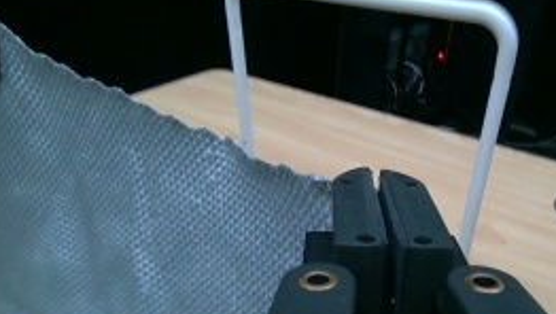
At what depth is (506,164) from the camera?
45.4 centimetres

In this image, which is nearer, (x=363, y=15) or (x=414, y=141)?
(x=414, y=141)

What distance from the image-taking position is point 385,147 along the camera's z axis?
49.6 centimetres

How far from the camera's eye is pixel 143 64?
4.558ft

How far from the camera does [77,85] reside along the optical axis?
19.5 cm

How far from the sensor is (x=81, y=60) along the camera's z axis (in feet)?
4.17

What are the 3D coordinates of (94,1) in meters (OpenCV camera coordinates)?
(-0.453, -0.388, 1.254)

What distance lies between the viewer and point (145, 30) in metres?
1.37

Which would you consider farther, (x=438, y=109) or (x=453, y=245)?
(x=438, y=109)

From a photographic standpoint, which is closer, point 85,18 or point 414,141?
point 414,141

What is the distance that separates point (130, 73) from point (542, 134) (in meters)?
1.59

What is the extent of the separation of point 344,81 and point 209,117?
3.657ft

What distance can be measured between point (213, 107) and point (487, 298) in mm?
567

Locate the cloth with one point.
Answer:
(88, 257)

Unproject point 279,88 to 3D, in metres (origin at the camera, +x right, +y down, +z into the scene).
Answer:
(0.004, -0.097, 0.668)

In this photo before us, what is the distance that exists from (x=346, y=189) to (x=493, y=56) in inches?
70.11

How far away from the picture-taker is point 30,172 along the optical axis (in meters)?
0.21

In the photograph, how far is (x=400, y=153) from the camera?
481 millimetres
